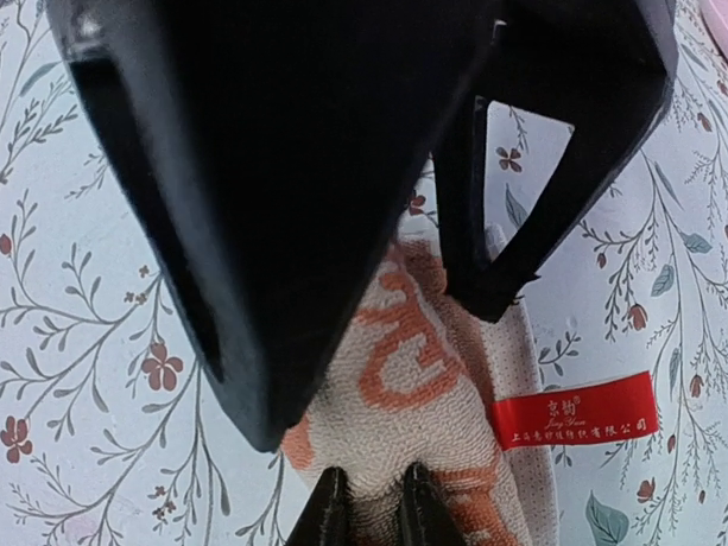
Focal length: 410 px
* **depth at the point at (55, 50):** 14 cm
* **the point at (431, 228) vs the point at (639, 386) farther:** The point at (431, 228)
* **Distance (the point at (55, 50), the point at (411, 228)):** 20 cm
